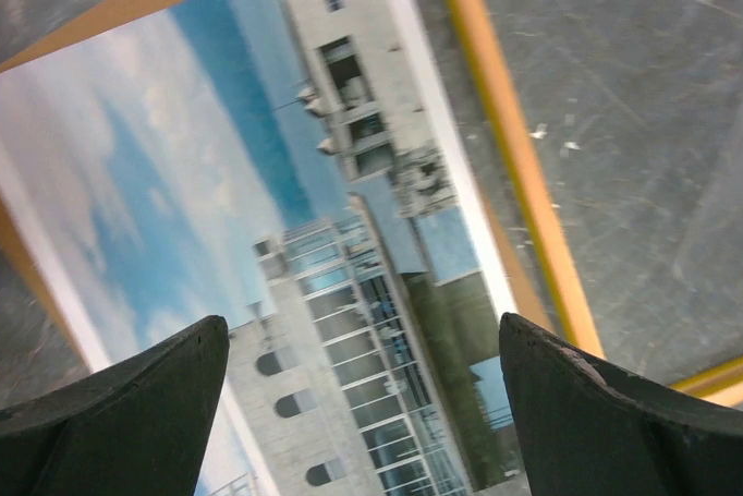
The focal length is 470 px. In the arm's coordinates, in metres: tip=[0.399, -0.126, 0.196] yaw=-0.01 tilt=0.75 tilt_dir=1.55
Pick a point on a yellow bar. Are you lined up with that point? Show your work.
Yellow bar: at (534, 188)
Going straight down, the gripper lands at: (359, 256)
Offset right in the image ≈ 0.121 m
Offset up in the image ≈ 0.046 m
Image right, in the arm's axes = (cos(yaw), sin(yaw)) = (cos(-0.01), sin(-0.01)) = (1.000, -0.010)
Image up, in the arm's axes = (-sin(yaw), cos(yaw)) = (0.010, 1.000)
Move = offset right · image right + offset up · image up = 0.121 · (1.000, -0.010) + 0.046 · (0.010, 1.000) = (0.121, 0.045) m
New position = tip + move = (0.399, -0.126) + (0.121, 0.045) = (0.520, -0.081) m
Length of the move = √(0.121² + 0.045²) = 0.129 m
Lined up (within 0.02 m)? 0.129 ≥ 0.02, so no
